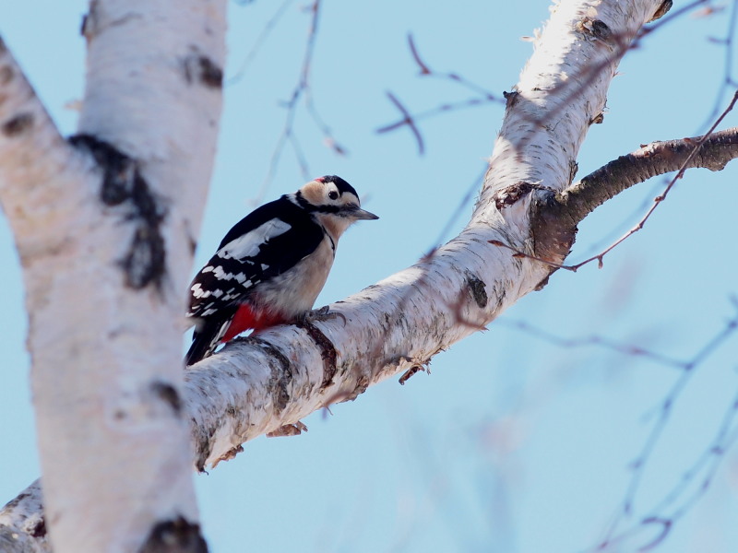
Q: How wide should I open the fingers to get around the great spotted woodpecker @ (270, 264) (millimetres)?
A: 93 millimetres or so.
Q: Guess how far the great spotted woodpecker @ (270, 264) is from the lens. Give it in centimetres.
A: Looks like 113.6 centimetres.
